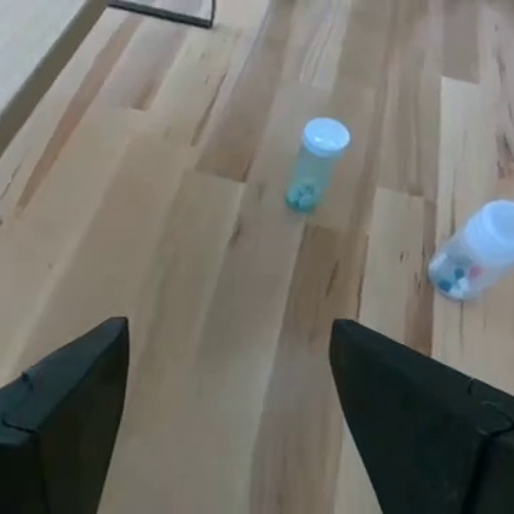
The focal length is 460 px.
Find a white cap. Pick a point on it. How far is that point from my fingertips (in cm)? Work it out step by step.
Where the fingertips would meet: pixel (240, 342), depth ≈ 11.0 cm
White cap: pixel (326, 134), depth ≈ 26.8 cm
Ahead = object depth - fingertip depth = 26.8 - 11.0 = 15.8 cm
Right of the fingertips ≈ 6.5 cm
Down from the fingertips ≈ -9.2 cm
Total distance = √(ahead² + right² + down²) = √(15.8² + 6.5² + (-9.2)²) = 19.4 cm
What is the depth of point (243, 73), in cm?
38.5
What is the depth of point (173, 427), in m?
0.239
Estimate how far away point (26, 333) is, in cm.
26.0
